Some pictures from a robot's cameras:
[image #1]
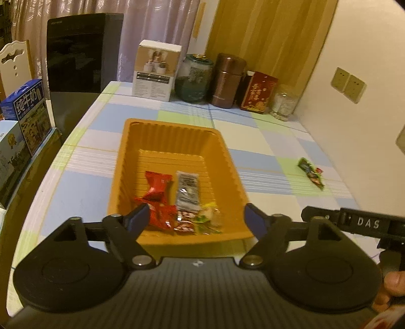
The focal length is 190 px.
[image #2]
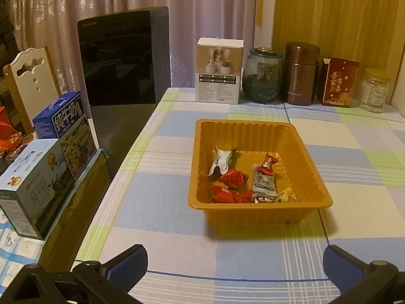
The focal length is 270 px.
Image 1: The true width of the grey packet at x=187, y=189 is 0.040m.
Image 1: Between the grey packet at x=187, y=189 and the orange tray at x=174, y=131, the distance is 0.140m.
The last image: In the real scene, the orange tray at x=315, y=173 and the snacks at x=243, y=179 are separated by 0.134m, point to point.
